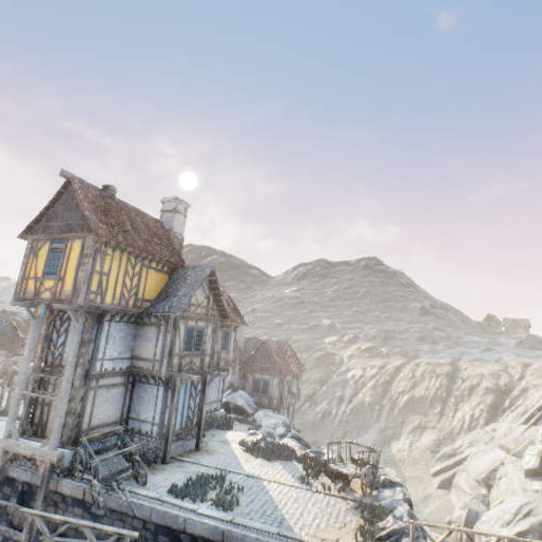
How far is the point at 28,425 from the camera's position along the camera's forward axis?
51.9 ft

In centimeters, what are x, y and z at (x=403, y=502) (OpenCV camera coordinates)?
(537, 937, 1416)

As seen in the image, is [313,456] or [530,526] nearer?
[313,456]

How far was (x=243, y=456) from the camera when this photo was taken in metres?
18.6

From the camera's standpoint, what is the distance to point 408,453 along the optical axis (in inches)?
1742

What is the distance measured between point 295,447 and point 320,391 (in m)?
42.4

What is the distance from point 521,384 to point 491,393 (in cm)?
662

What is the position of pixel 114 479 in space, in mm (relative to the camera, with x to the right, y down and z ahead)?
(-6045, 8010, 13488)

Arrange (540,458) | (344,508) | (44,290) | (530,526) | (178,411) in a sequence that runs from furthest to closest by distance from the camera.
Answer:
(540,458)
(530,526)
(178,411)
(44,290)
(344,508)

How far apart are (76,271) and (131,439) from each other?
8.89m

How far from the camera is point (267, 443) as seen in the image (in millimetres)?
19346

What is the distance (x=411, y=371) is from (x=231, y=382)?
4298cm

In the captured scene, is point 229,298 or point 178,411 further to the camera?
point 229,298

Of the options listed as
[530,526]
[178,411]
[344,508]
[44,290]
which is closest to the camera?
[344,508]

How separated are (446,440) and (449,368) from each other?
1926cm

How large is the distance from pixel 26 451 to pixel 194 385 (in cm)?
764

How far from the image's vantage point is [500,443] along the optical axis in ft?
121

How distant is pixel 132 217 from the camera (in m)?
18.7

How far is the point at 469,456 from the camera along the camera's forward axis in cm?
3959

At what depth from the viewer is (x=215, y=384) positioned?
78.4 ft

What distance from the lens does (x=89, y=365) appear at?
51.5 ft

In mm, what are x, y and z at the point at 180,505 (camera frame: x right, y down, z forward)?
(-3229, 8371, 12543)

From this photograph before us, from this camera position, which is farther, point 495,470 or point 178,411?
point 495,470
